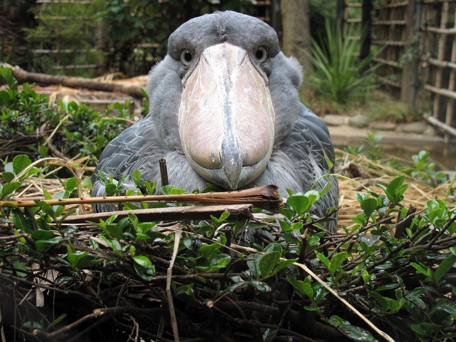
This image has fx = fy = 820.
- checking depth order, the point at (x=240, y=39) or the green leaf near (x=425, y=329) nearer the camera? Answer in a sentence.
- The green leaf near (x=425, y=329) is closer to the camera.
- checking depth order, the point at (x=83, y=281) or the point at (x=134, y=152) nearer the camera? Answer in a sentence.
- The point at (x=83, y=281) is closer to the camera.
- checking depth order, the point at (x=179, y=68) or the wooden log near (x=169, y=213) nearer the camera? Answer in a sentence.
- The wooden log near (x=169, y=213) is closer to the camera.
